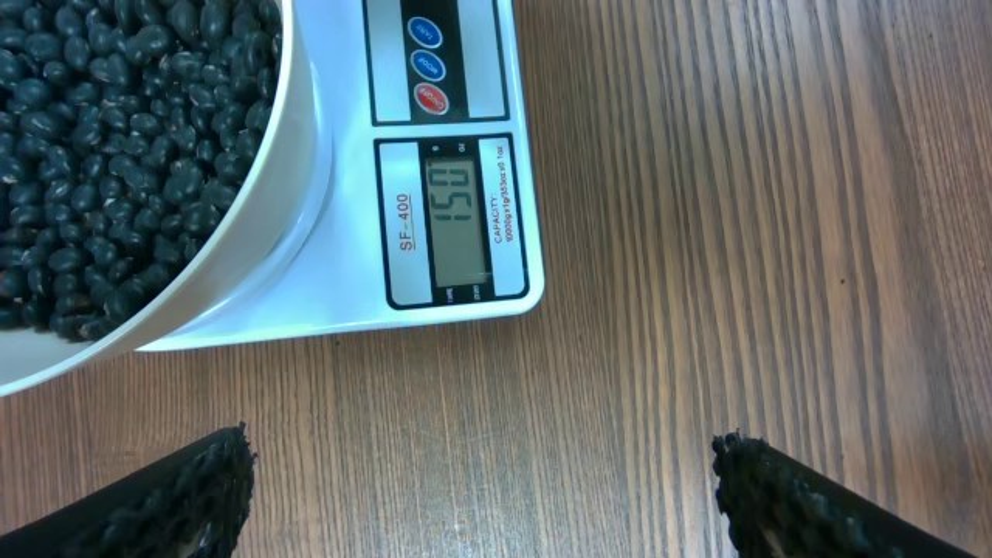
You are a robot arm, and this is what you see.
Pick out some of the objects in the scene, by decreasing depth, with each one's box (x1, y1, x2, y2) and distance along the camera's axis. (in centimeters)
- white kitchen scale: [143, 0, 544, 350], 19.9 cm
- black bean: [54, 6, 84, 37], 17.0 cm
- black bean: [64, 37, 91, 71], 17.0 cm
- black bean: [23, 33, 62, 64], 16.9 cm
- black bean: [14, 78, 53, 110], 16.7 cm
- black bean: [22, 112, 67, 141], 16.6 cm
- black bean: [8, 183, 43, 206], 16.4 cm
- black bean: [9, 205, 45, 228], 16.3 cm
- black bean: [71, 184, 101, 214], 16.3 cm
- black bean: [104, 198, 138, 223], 16.2 cm
- black bean: [0, 245, 25, 268], 16.0 cm
- black bean: [26, 265, 54, 296], 15.9 cm
- black bean: [0, 267, 29, 298], 15.8 cm
- black bean: [22, 296, 53, 329], 15.8 cm
- white bowl: [0, 0, 316, 397], 12.8 cm

